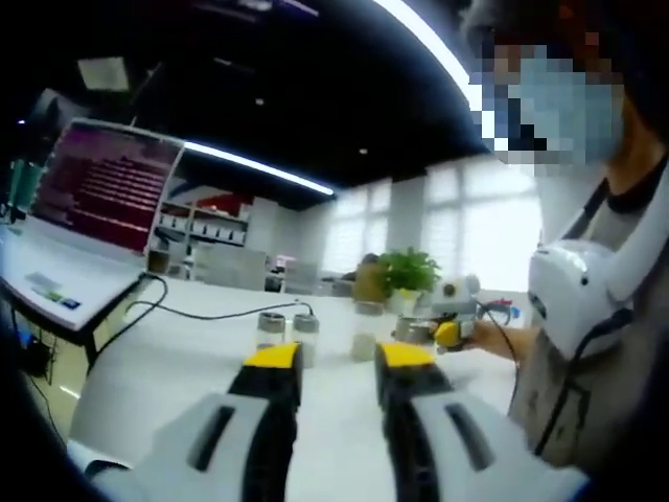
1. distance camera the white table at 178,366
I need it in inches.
Its depth is about 8.3 in.
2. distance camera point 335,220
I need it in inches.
Its depth is about 188.8 in.
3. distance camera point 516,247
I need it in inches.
Its depth is about 74.2 in.
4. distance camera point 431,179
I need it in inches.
Its depth is about 118.1 in.
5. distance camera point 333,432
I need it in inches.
Its depth is about 6.8 in.
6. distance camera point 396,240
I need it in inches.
Its depth is about 133.2 in.
